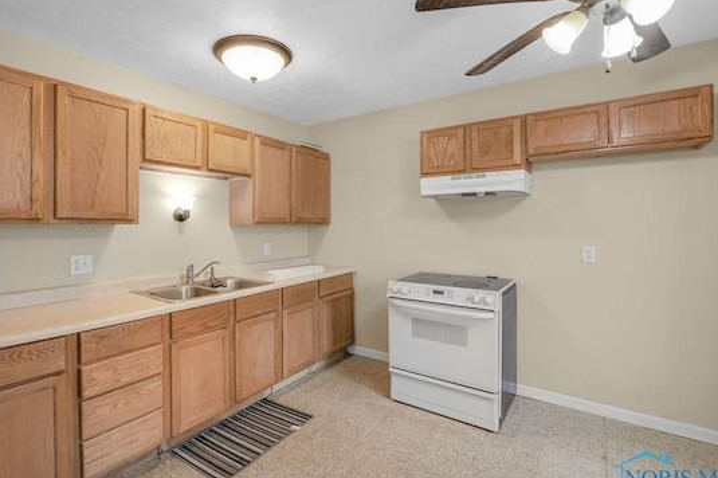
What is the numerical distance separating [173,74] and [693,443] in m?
4.38

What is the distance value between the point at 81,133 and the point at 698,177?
153 inches

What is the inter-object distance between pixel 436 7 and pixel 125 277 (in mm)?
2570

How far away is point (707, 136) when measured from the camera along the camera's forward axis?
2.22m

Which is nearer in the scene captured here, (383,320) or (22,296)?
(22,296)

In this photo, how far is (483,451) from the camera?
2.31 metres

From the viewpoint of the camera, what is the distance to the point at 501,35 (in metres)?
2.23

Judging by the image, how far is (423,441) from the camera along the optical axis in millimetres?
2398

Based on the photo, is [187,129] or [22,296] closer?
[22,296]

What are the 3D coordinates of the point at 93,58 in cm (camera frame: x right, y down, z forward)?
(-182, -123, 224)

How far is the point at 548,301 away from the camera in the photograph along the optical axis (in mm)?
2933

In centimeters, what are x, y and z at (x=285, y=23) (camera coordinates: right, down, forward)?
(-43, -125, 198)

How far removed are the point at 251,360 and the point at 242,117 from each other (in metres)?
2.24

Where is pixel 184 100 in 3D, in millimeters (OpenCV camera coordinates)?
(-1465, -1163, 2806)

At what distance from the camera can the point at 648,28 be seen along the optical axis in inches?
65.3

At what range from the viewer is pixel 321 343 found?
133 inches

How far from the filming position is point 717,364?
245cm

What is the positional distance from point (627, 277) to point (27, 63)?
419 centimetres

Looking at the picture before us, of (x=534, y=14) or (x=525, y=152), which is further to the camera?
(x=525, y=152)

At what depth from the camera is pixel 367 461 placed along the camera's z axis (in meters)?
2.17

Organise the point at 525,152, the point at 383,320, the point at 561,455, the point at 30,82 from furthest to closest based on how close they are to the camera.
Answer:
1. the point at 383,320
2. the point at 525,152
3. the point at 561,455
4. the point at 30,82

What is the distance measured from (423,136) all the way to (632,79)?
146 centimetres

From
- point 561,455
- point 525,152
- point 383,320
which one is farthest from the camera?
point 383,320
